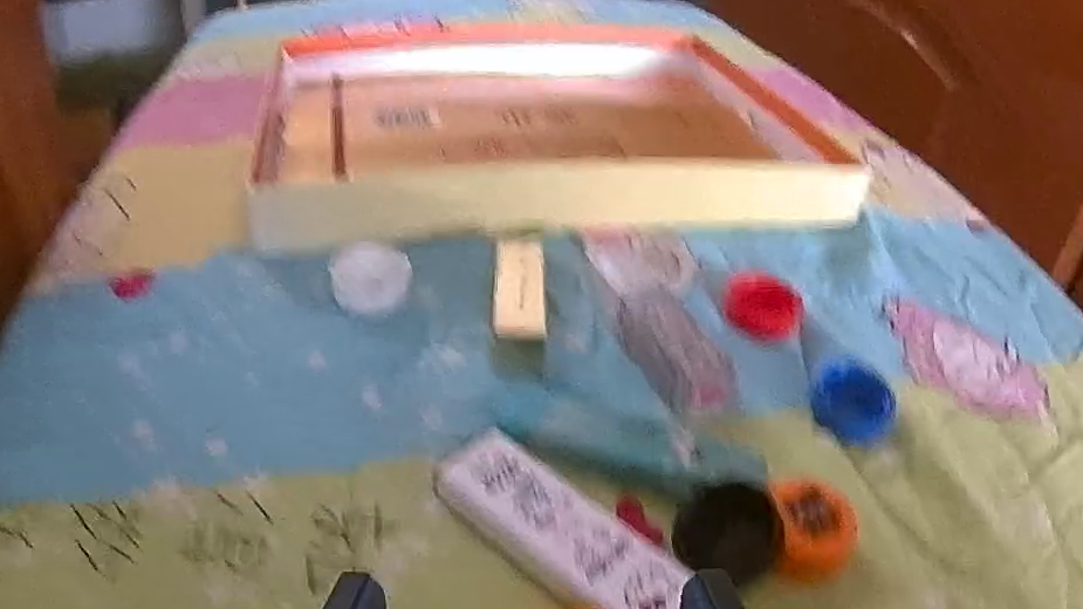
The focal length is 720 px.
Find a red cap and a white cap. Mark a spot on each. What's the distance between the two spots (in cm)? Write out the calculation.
Red cap: at (761, 306), depth ≈ 28.0 cm
White cap: at (369, 279), depth ≈ 26.1 cm
Gap in the image plane ≈ 15.4 cm
Depth gap = 28.0 − 26.1 = 1.9 cm
Distance = √(gap in the image plane² + depth gap²) = √(15.4² + 1.9²) = 15.5 cm
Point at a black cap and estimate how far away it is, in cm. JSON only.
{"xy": [725, 526], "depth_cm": 18.9}
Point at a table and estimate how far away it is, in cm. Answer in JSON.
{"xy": [953, 481], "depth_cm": 22.1}
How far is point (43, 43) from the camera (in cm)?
27.0
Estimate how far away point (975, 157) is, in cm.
64.6
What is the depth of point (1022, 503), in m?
0.22
